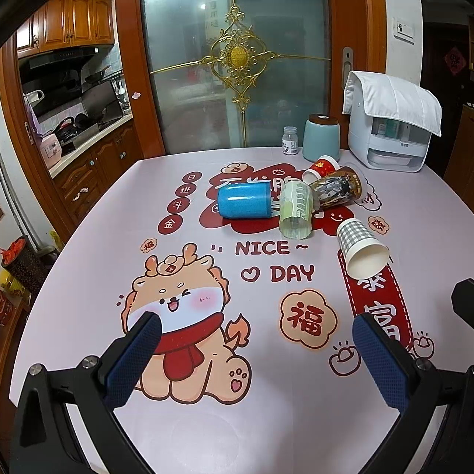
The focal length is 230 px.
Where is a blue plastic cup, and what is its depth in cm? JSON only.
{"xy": [240, 200], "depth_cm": 42.4}
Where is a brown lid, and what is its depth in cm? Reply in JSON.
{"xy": [318, 118], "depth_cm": 54.3}
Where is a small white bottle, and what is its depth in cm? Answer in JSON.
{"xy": [289, 138], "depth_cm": 63.0}
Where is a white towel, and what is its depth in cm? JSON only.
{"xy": [387, 97], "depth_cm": 41.8}
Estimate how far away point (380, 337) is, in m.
0.083
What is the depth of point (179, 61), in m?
0.524
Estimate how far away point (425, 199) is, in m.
0.494
